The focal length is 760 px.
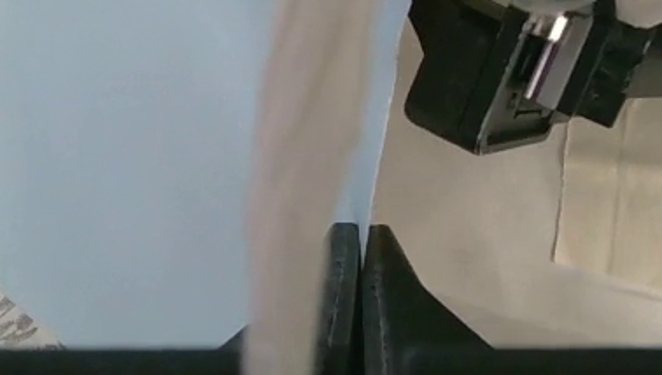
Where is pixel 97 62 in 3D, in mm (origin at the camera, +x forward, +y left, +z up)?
(245, 75, 41)

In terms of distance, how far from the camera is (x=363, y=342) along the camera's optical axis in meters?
0.091

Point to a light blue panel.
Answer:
[139,23]

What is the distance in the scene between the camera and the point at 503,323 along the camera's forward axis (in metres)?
0.258

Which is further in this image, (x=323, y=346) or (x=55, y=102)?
(x=55, y=102)

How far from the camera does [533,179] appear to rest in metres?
0.243

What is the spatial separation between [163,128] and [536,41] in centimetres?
13.9

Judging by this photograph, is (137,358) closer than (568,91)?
Yes

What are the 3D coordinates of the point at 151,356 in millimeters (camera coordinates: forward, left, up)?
(35, 8, -8)

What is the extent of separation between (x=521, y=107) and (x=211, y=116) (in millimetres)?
108

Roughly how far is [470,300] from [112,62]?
0.143 m

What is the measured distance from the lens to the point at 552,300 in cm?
24.7

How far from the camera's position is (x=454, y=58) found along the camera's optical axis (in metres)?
0.131

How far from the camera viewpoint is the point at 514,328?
0.256m

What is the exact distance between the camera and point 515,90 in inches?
5.17

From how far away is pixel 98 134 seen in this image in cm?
25.2

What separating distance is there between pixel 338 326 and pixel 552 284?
0.556ft
